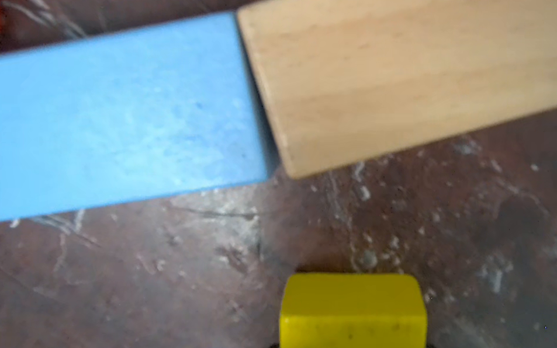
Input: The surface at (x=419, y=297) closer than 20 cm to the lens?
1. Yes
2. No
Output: 1
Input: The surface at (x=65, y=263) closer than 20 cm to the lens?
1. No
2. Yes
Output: 2
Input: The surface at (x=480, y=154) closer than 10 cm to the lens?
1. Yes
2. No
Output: 1
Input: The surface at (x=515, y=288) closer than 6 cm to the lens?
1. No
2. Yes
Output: 1
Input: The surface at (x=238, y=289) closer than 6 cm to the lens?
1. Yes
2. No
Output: 2
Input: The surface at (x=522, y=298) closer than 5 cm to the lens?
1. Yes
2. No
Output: 2
